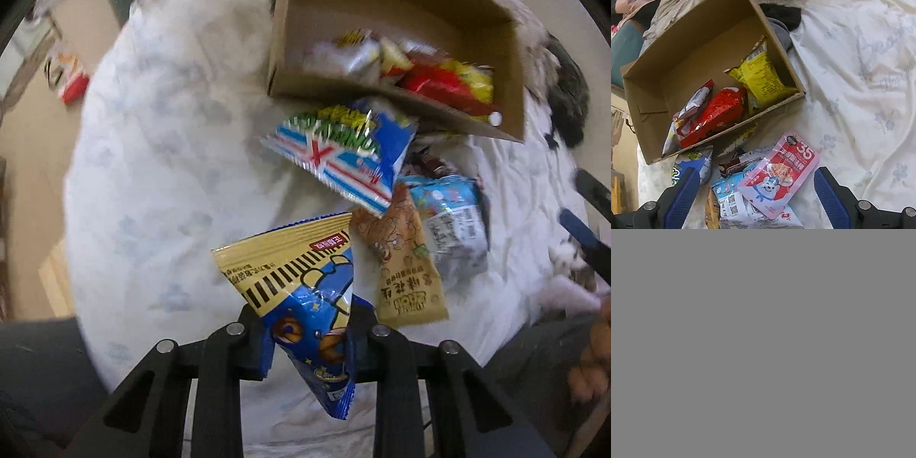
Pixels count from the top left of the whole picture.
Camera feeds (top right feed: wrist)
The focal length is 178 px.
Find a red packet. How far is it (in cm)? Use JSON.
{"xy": [720, 112], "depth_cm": 21.8}
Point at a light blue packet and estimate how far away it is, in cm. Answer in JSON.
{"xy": [734, 207], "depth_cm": 19.2}
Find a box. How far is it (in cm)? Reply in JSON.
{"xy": [654, 92], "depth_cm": 34.0}
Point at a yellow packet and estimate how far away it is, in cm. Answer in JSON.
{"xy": [760, 75], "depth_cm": 23.2}
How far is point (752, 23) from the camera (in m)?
0.284
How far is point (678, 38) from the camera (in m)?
0.260
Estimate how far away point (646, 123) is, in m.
0.296
